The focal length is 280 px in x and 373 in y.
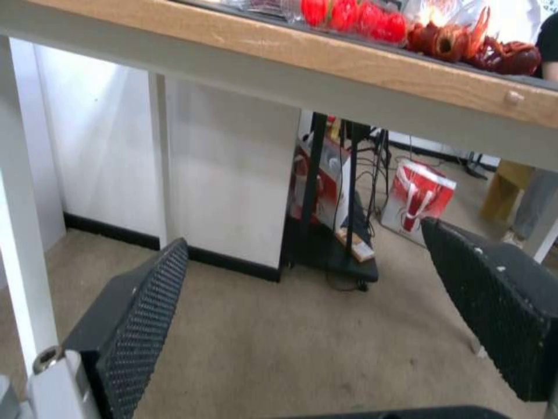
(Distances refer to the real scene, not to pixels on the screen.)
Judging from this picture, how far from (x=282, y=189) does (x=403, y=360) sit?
610 millimetres

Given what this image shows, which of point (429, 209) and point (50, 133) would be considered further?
point (429, 209)

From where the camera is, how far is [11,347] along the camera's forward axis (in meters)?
0.768

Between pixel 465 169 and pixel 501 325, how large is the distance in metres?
3.360

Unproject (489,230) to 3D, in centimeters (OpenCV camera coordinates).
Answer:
(137.9, 5.4, 187.3)

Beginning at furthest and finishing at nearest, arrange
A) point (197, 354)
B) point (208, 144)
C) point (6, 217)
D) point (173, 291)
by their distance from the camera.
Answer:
1. point (208, 144)
2. point (197, 354)
3. point (6, 217)
4. point (173, 291)

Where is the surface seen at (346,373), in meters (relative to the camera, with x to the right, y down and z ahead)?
(0.207, 0.370, 0.901)

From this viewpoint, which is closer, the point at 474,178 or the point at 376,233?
the point at 376,233

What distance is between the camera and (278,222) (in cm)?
105.8

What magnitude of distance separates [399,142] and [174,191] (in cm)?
256.3

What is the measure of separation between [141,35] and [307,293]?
960mm

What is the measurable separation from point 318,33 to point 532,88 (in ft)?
0.600

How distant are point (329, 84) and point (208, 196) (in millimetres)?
817

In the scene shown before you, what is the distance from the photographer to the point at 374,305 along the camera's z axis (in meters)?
1.155

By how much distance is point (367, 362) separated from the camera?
949 millimetres

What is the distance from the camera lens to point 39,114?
95.1 centimetres

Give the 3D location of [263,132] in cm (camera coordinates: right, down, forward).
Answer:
(-6.2, -21.5, 94.1)

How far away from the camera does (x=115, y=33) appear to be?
0.949ft

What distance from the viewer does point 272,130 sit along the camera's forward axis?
0.936 metres

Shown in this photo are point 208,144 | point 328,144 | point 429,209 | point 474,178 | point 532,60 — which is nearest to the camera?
point 532,60

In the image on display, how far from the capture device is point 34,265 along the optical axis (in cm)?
50.6

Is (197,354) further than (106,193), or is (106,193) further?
(106,193)

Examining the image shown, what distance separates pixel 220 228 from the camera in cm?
109.1
